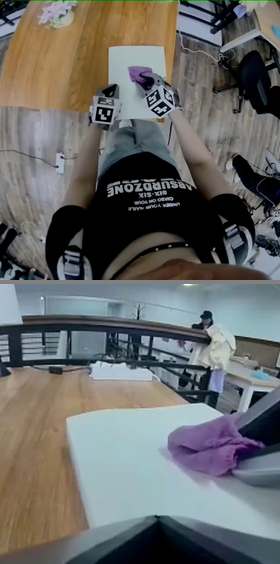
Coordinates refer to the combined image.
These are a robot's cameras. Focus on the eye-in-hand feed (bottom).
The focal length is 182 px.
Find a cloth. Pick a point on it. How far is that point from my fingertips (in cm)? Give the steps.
Where the fingertips would meet: at (168, 509), depth ≈ 11.0 cm
Cloth: at (207, 447), depth ≈ 14.9 cm
Ahead = object depth - fingertip depth = 14.9 - 11.0 = 3.9 cm
Right of the fingertips ≈ 3.5 cm
Down from the fingertips ≈ -3.5 cm
Straight-line distance = sqrt(ahead^2 + right^2 + down^2) = sqrt(3.9^2 + 3.5^2 + (-3.5)^2) = 6.3 cm
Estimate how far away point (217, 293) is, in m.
4.694
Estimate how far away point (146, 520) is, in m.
0.099
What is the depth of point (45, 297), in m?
3.843
